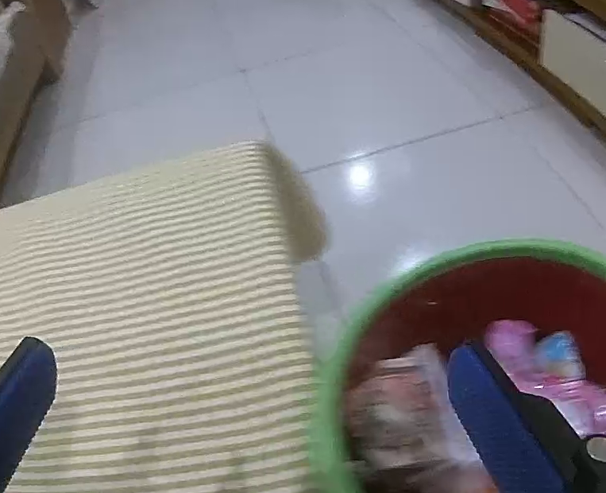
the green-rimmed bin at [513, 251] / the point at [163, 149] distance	44.6 inches
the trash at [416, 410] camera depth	10.3 inches
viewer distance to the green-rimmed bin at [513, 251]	12.9 inches
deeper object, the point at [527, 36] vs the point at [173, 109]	the point at [173, 109]
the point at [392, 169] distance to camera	43.3 inches
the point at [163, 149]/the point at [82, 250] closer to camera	the point at [82, 250]
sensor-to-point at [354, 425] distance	10.5 inches
